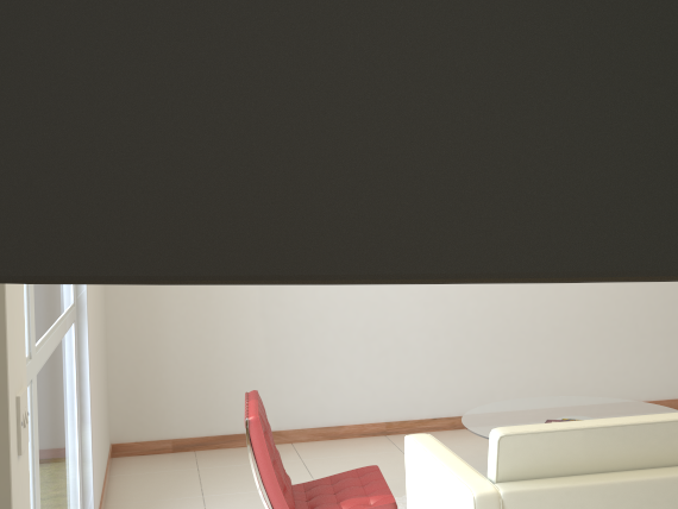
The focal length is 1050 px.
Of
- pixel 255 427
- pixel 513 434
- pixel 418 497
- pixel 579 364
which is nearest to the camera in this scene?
pixel 513 434

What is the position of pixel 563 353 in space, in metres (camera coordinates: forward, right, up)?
(8.16, 1.72, -0.76)

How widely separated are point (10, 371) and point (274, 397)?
601 centimetres

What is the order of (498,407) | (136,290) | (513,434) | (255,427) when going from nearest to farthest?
(513,434) → (255,427) → (498,407) → (136,290)

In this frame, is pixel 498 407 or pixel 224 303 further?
pixel 224 303

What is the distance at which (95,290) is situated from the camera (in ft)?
20.7

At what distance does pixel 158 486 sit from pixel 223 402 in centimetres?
109

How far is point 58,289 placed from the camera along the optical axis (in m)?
4.60

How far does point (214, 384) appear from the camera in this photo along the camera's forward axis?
770 centimetres

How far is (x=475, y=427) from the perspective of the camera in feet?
20.2

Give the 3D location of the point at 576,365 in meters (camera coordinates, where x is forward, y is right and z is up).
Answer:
(8.19, 1.83, -0.85)

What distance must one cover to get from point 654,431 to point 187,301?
4494 mm

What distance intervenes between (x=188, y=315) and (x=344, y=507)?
3.09m

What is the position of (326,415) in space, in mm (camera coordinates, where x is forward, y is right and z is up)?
(7853, -91, -1179)

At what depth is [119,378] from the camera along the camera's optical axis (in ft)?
24.9

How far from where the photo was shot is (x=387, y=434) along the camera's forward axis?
7.93 metres

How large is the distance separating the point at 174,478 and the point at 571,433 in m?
3.84

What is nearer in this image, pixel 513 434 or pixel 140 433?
pixel 513 434

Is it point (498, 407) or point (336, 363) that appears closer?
point (498, 407)

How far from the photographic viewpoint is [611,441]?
372cm

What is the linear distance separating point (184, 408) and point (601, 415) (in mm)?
2979

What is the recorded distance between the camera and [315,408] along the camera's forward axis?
784cm

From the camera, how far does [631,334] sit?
27.1ft
